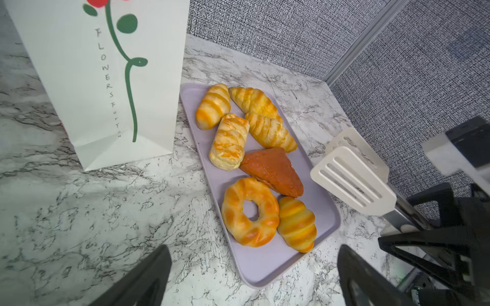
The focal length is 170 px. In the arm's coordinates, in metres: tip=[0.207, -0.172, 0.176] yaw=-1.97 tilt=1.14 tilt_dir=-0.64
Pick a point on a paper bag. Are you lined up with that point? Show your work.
Paper bag: at (104, 48)
Spot straight below the gripper: (188, 273)
Error right in the picture ≈ -0.127 m
Error up in the picture ≈ 0.143 m
Picture right, in the arm's axes = (cos(yaw), sin(yaw)) = (cos(-1.97), sin(-1.97)) = (-0.389, -0.921)
Picture up, in the arm's axes = (-sin(yaw), cos(yaw)) = (0.921, -0.389)
Move = error right * picture right + error up * picture up = -0.127 * (-0.389, -0.921) + 0.143 * (0.921, -0.389) = (0.181, 0.061) m
Target = tip + move = (0.207, -0.172) + (0.181, 0.061) = (0.388, -0.111) m
Distance to move = sqrt(0.181^2 + 0.061^2) = 0.191 m
Lined up (within 0.02 m)? 0.191 >= 0.02, so no
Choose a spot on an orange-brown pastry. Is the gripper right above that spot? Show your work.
Orange-brown pastry: at (266, 165)
Spot straight below the gripper: (188, 273)
Error right in the picture ≈ 0.103 m
Error up in the picture ≈ 0.160 m
Picture right, in the arm's axes = (cos(yaw), sin(yaw)) = (cos(-1.97), sin(-1.97)) = (-0.389, -0.921)
Picture up, in the arm's axes = (-sin(yaw), cos(yaw)) = (0.921, -0.389)
Move = error right * picture right + error up * picture up = 0.103 * (-0.389, -0.921) + 0.160 * (0.921, -0.389) = (0.107, -0.157) m
Target = tip + move = (0.207, -0.172) + (0.107, -0.157) = (0.314, -0.329) m
Distance to move = sqrt(0.107^2 + (-0.157)^2) = 0.190 m
Lined up (within 0.02 m)? 0.190 >= 0.02, so no
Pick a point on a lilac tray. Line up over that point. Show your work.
Lilac tray: at (262, 263)
Spot straight below the gripper: (188, 273)
Error right in the picture ≈ 0.109 m
Error up in the picture ≈ 0.014 m
Picture right, in the arm's axes = (cos(yaw), sin(yaw)) = (cos(-1.97), sin(-1.97)) = (-0.389, -0.921)
Picture up, in the arm's axes = (-sin(yaw), cos(yaw)) = (0.921, -0.389)
Move = error right * picture right + error up * picture up = 0.109 * (-0.389, -0.921) + 0.014 * (0.921, -0.389) = (-0.030, -0.106) m
Target = tip + move = (0.207, -0.172) + (-0.030, -0.106) = (0.177, -0.278) m
Distance to move = sqrt((-0.030)^2 + (-0.106)^2) = 0.110 m
Lined up to begin with (within 0.02 m)? 0.110 >= 0.02, so no
